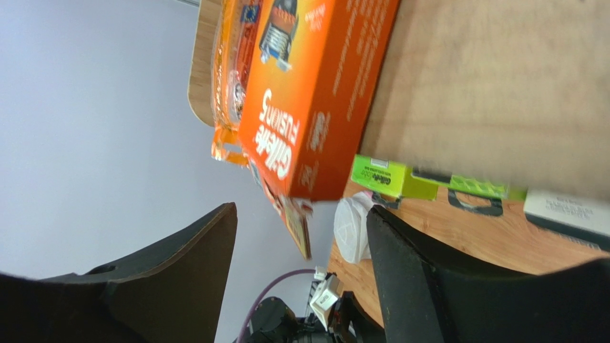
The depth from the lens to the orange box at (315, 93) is 0.105 metres.
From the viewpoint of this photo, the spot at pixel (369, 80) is 0.110 metres away.
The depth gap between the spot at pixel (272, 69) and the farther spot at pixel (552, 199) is 0.067 metres.
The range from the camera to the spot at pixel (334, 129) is 0.112 metres.
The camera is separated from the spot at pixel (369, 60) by 0.108 metres.
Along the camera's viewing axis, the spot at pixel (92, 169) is 0.700 metres out.
